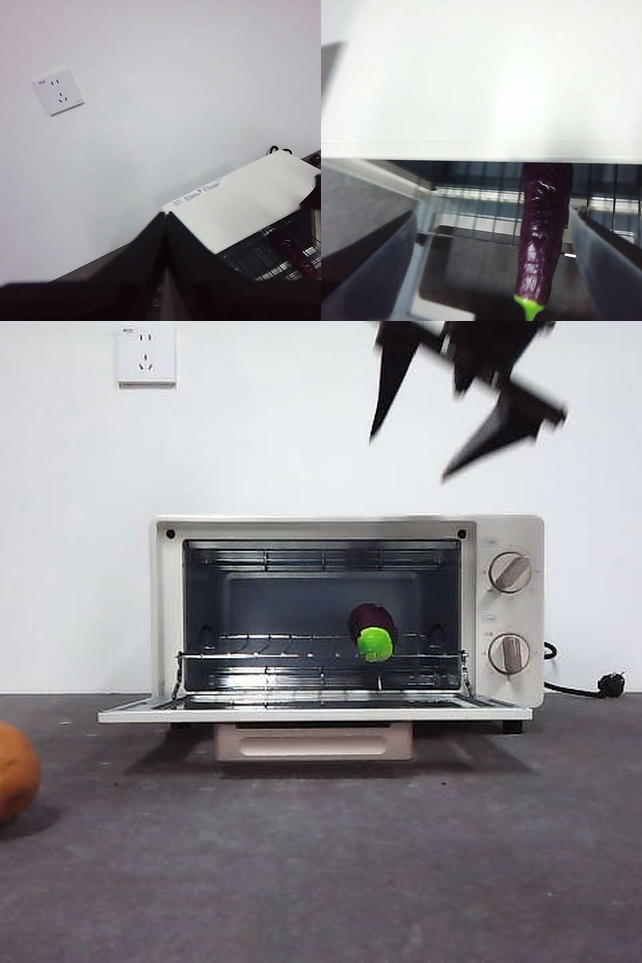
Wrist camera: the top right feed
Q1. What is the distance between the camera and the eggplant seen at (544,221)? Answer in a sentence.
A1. The estimated depth of the eggplant seen at (544,221) from the camera is 0.250 meters.

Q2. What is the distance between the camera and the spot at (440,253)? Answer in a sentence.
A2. The estimated depth of the spot at (440,253) from the camera is 0.414 meters.

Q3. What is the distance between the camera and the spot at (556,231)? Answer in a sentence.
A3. The estimated depth of the spot at (556,231) from the camera is 0.253 meters.

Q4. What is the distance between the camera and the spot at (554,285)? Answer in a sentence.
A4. The estimated depth of the spot at (554,285) from the camera is 0.336 meters.

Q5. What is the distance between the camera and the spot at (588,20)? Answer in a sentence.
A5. The estimated depth of the spot at (588,20) from the camera is 0.188 meters.

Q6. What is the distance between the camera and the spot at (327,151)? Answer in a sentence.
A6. The estimated depth of the spot at (327,151) from the camera is 0.271 meters.

